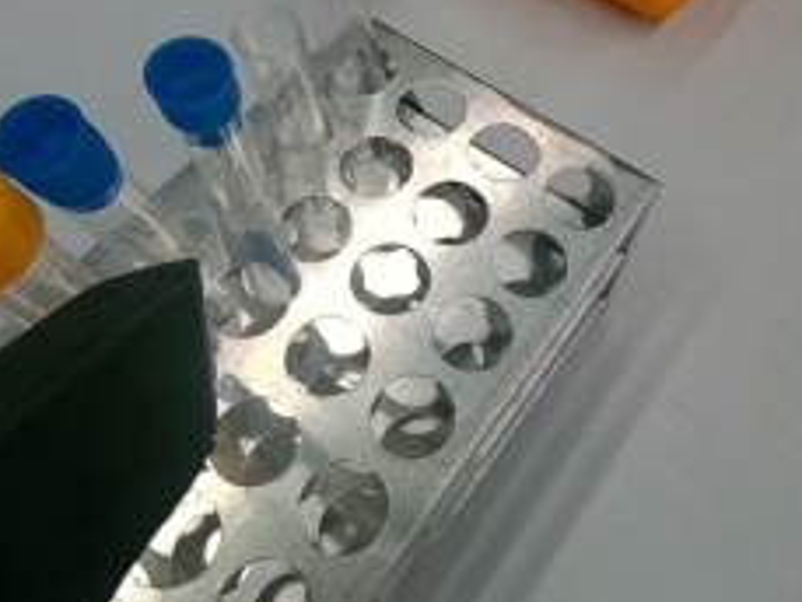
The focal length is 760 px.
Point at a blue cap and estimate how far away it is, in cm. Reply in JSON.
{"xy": [50, 152], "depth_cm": 12.9}
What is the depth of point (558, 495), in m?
0.230
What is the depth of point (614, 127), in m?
0.299
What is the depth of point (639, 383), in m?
0.249
